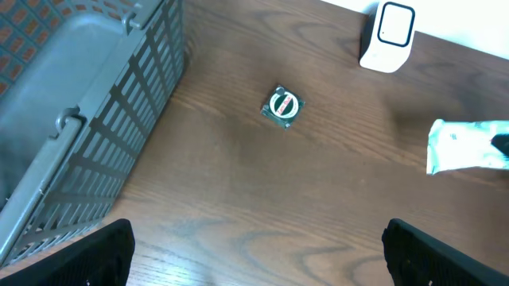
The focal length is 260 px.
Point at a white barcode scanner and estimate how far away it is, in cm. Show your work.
Location: (390, 28)
Endpoints: (363, 31), (412, 42)
Apparent size = √((412 - 363)² + (42 - 31)²) = 50 px
Real size ≈ 10.2 cm
Depth = focal length · real size / apparent size = 260 · 10.2 / 50 = 53.0 cm
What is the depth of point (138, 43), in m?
0.224
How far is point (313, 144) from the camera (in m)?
0.510
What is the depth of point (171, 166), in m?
0.461
